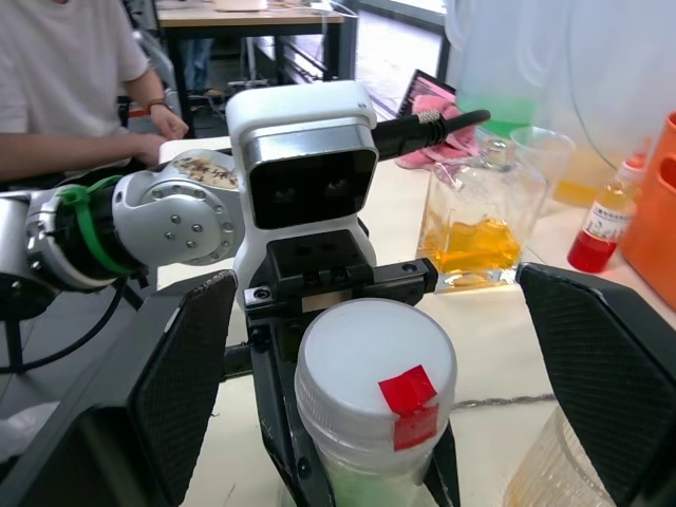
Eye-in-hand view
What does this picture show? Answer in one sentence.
A robot arm's gripper is at a white-lidded jar over a pale table, with a pitcher of orange liquid and other containers nearby.

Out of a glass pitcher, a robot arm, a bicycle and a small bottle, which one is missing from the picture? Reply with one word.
Bicycle

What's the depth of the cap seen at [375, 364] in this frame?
Approximately 9.9 cm.

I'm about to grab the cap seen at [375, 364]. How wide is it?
Approximately 3.9 cm.

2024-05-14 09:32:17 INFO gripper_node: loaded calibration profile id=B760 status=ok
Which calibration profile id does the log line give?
The calibration profile id is B760.

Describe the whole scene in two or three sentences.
Black gripper fingers frame the view, and another robot arm with a camera on it reaches in over a pale table toward a clear jar with a white lid. Around the table are a clear pitcher of orange liquid, a small bottle of red liquid, a pink cloth and some plastic containers. A person in a light shirt sits in the background on the left.

